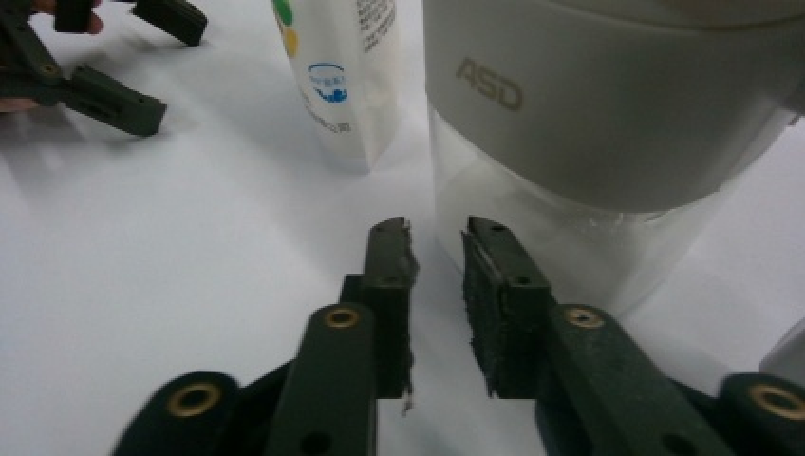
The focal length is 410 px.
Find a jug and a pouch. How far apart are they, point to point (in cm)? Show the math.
Jug: pixel (606, 105), depth ~ 7.9 cm
Pouch: pixel (346, 76), depth ~ 15.6 cm
Gap in the image plane ~ 6.9 cm
Depth gap = 15.6 - 7.9 = 7.7 cm
Straight-line distance = sqrt(gap in the image plane**2 + depth gap**2) = sqrt(6.9**2 + 7.7**2) = 10.3 cm
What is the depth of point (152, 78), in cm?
25.9
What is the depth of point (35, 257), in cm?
17.8
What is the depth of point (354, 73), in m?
0.156
